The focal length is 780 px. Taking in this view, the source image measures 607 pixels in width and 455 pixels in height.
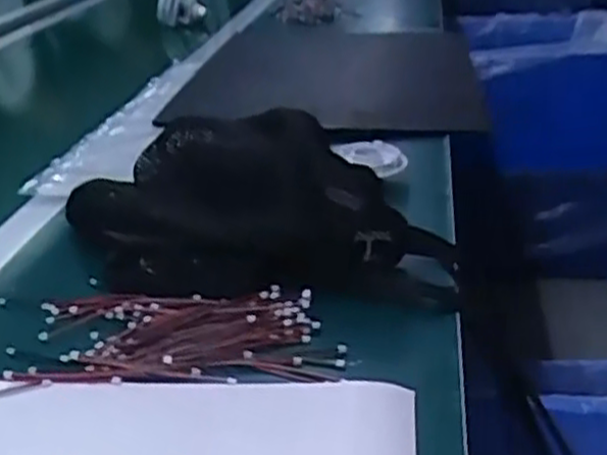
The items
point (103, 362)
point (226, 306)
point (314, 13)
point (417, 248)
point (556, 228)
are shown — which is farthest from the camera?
point (556, 228)

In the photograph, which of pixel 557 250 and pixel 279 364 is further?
pixel 557 250

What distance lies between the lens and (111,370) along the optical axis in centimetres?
45.3

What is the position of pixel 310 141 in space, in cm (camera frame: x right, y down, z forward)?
(0.5, -5.9, 52.9)

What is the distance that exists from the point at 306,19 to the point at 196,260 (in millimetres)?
858

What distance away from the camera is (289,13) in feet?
4.41

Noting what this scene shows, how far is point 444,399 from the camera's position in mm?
456

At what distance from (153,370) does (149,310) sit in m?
0.06

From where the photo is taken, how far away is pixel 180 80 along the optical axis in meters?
1.00

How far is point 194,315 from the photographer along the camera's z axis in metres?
0.50

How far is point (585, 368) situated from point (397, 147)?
0.66 metres

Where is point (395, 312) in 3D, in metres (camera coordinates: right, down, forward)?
(0.061, 0.057, 0.519)

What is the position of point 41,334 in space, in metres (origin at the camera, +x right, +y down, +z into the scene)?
(-0.171, 0.069, 0.500)

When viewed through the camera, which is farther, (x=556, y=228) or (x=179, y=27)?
(x=556, y=228)

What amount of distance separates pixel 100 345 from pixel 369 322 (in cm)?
17.3

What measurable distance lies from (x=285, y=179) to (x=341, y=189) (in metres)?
0.04

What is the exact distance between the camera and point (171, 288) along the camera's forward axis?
1.816ft

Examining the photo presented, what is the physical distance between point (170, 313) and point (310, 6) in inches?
37.09

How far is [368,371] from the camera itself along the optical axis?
1.514 ft

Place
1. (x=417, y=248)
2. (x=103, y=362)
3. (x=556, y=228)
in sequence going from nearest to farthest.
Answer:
(x=103, y=362)
(x=417, y=248)
(x=556, y=228)

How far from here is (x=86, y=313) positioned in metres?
0.52

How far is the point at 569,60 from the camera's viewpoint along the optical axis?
80.00 inches

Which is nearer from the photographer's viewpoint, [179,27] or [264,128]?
[264,128]
